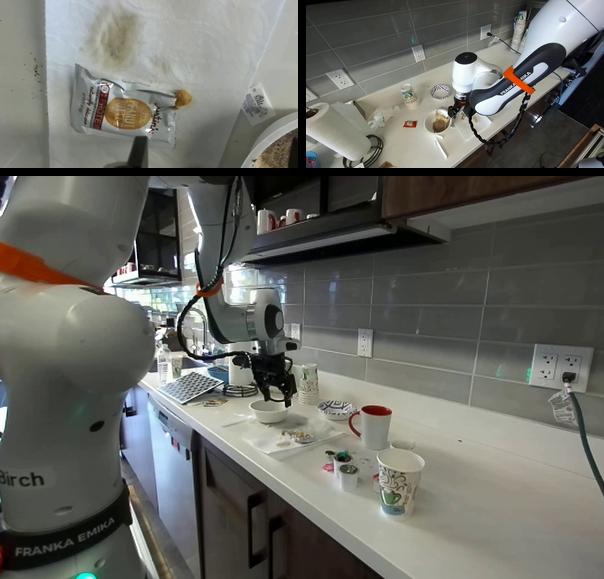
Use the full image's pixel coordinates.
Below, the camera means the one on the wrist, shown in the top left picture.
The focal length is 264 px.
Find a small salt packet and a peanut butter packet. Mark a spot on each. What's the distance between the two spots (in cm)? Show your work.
Small salt packet: at (258, 106), depth ≈ 25.4 cm
Peanut butter packet: at (127, 114), depth ≈ 25.3 cm
Offset in the image plane ≈ 12.6 cm
Depth offset = 25.4 - 25.3 = 0.1 cm
Total distance = sqrt(offset in the image plane^2 + depth offset^2) = sqrt(12.6^2 + 0.1^2) = 12.6 cm
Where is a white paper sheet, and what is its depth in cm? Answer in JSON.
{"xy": [202, 44], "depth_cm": 22.6}
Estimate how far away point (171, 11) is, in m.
0.21
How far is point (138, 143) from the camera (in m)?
0.15
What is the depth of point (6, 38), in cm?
22.5
